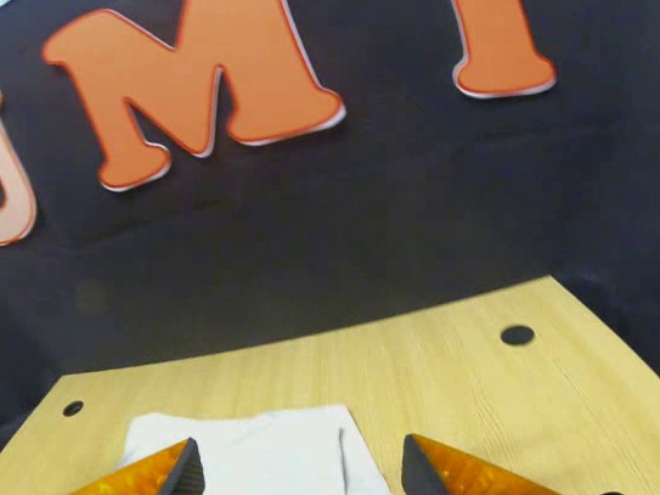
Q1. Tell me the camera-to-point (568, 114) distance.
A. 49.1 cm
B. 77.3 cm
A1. A.

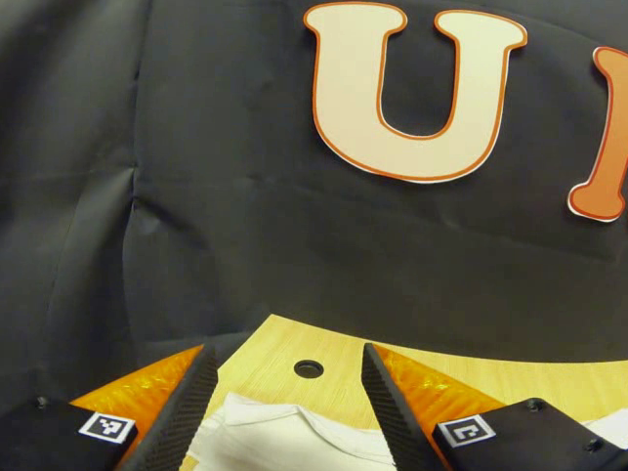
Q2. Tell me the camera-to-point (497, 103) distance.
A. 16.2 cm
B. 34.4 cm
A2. B.

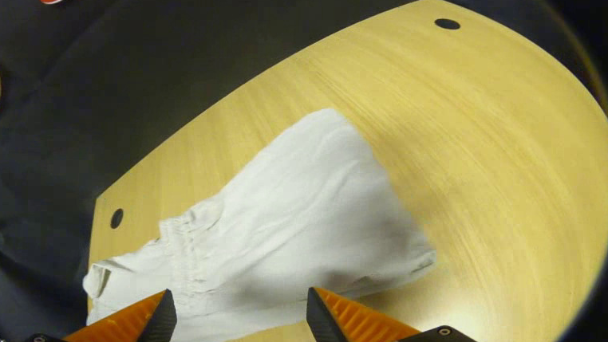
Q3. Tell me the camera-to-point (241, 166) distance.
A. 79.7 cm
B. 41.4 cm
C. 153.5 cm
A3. B.

